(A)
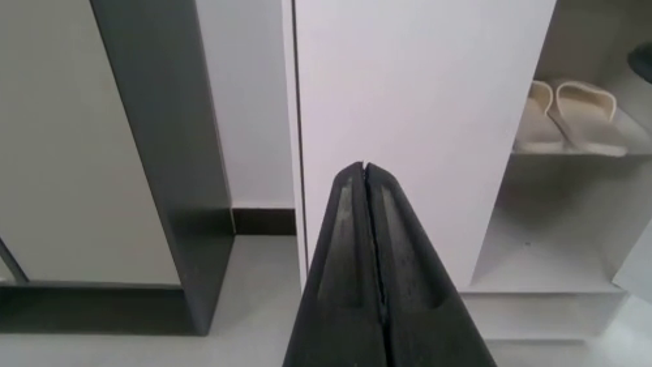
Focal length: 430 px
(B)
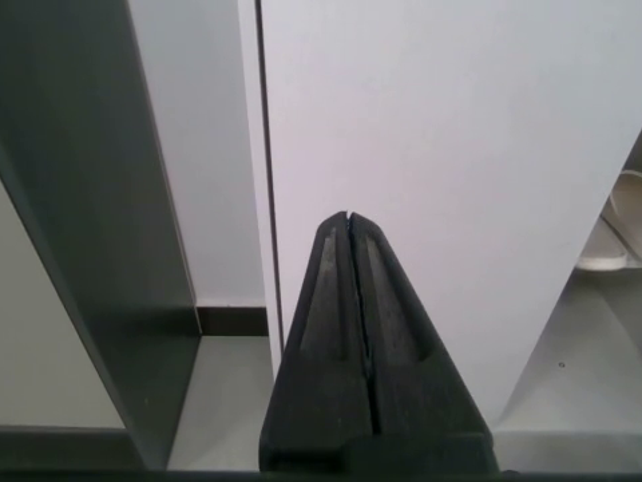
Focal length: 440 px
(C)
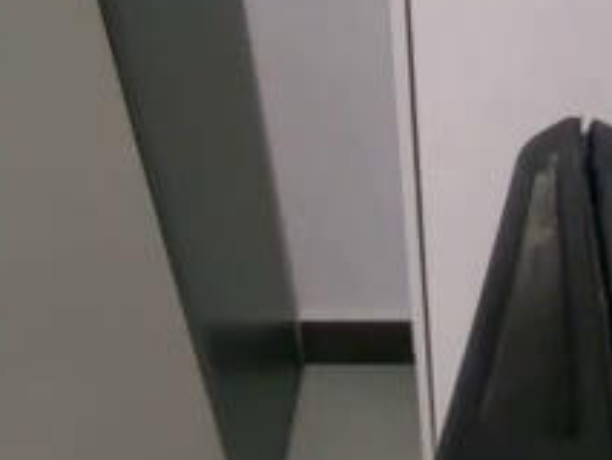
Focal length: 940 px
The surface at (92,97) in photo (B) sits forty-five centimetres from the camera.
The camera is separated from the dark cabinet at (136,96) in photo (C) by seventy-one centimetres.
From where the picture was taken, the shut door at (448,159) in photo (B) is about thirty-two centimetres away.
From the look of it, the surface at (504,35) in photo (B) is twenty-seven centimetres from the camera.
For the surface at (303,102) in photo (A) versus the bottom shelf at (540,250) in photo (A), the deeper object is the bottom shelf at (540,250) in photo (A).
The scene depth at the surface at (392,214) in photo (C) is one hundred fourteen centimetres.
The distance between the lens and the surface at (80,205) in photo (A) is sixty-one centimetres.
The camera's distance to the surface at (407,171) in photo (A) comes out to fifty-six centimetres.
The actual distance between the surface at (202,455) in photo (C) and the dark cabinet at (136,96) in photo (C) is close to forty-two centimetres.
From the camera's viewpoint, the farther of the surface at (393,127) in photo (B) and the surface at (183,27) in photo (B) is the surface at (183,27) in photo (B).
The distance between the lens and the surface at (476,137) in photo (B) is thirty-one centimetres.
